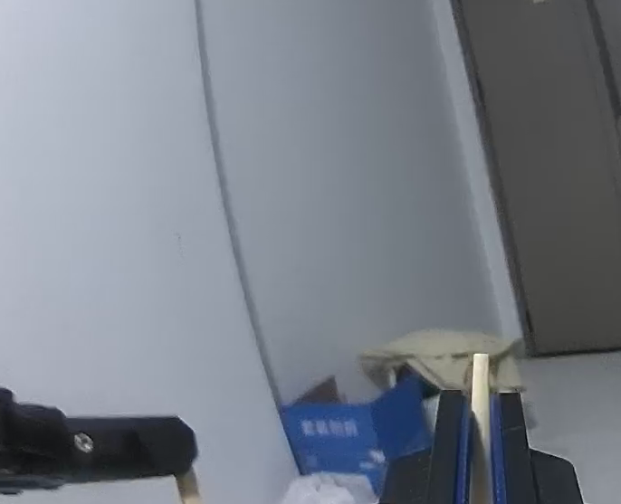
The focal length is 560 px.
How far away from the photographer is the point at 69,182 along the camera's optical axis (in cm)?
108.7

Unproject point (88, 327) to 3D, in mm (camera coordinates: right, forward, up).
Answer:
(-467, 1074, -146)

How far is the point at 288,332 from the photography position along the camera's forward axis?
1477 mm

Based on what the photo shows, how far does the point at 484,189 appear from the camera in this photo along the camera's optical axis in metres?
2.340

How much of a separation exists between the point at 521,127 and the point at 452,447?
7.794 ft

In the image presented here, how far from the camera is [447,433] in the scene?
0.104 m

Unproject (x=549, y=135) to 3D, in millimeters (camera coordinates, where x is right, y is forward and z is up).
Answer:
(990, 2159, 506)

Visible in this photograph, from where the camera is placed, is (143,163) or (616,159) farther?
(616,159)

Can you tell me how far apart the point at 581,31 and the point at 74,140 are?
1.943 meters

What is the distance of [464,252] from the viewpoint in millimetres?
2240

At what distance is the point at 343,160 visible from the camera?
5.769 ft

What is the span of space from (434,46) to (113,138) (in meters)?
1.623

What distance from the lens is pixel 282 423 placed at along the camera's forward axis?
54.04 inches

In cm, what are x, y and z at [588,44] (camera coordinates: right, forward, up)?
(109.5, 196.1, 87.6)

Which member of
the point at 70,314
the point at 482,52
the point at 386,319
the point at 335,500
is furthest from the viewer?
the point at 482,52

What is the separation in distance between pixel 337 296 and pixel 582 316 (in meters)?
1.244

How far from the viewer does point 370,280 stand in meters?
1.768

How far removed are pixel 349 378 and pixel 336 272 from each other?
0.314 m

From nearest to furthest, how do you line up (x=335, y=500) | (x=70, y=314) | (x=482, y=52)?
(x=70, y=314)
(x=335, y=500)
(x=482, y=52)

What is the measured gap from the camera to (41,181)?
1.041 m

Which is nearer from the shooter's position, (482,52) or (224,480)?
(224,480)

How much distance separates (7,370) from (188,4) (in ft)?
3.220
